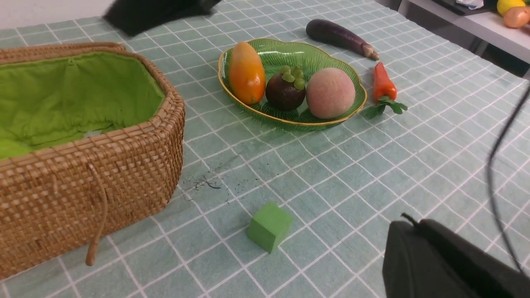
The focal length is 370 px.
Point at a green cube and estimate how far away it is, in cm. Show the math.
Position in the image: (270, 226)
Opposite edges: (256, 243), (283, 209)
Span in the image = sqrt((283 - 256)^2 + (243 - 209)^2) = 43 px
Actual span: about 5.1 cm
Depth = focal length * actual span / span in the image = 370 * 5.1 / 43 = 43.9 cm
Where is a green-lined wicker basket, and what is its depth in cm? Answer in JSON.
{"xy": [83, 182], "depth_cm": 33.3}
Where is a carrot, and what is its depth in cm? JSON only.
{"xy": [383, 83], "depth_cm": 67.7}
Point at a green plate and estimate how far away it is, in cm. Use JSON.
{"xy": [290, 51], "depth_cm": 73.6}
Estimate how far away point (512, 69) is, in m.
1.16
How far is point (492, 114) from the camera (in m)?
0.77
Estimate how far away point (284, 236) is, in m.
0.45
